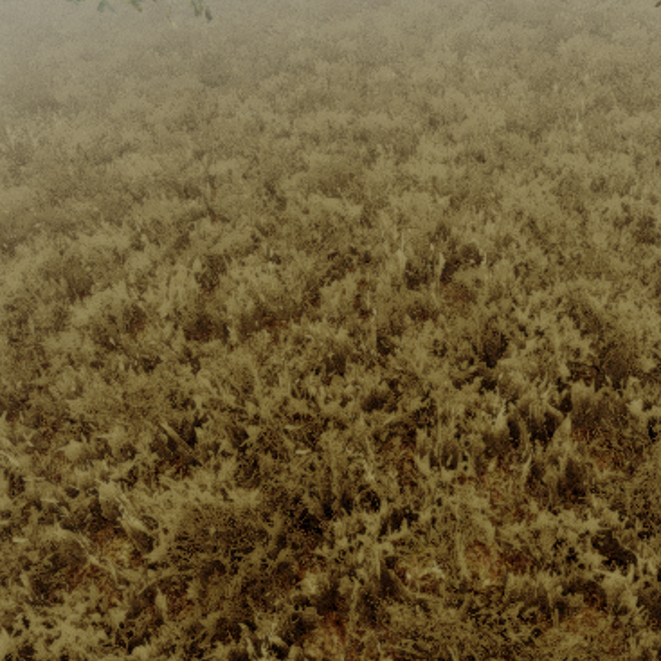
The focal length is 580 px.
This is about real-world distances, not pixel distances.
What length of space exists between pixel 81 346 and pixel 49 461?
2.90ft

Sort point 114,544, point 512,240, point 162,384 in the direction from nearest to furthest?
point 114,544 < point 162,384 < point 512,240

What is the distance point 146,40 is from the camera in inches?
521

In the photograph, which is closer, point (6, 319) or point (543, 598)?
point (543, 598)

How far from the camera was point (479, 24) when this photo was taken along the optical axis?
1068 cm

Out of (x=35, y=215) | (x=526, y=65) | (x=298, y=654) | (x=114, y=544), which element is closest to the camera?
(x=298, y=654)

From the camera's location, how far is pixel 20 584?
3.49 meters

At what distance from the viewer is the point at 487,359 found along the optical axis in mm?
4390

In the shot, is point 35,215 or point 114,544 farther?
point 35,215

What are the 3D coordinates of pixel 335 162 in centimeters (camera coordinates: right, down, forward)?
(8, -182, 609)

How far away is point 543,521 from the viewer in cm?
293

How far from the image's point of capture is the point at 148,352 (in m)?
4.91

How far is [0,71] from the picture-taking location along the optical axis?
546 inches

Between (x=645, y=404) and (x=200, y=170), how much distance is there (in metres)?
5.72

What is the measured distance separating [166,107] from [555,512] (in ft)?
27.0

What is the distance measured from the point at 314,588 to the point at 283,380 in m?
1.25

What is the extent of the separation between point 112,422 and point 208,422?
76 cm

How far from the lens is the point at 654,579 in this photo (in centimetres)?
273

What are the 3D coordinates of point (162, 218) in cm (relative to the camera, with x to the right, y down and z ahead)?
(-168, -117, 606)

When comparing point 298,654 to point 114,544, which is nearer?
point 298,654

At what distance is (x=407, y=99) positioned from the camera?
846cm

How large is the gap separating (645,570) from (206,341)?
3.63 m

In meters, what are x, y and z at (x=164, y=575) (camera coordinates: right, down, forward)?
(-0.84, 1.26, 3.30)
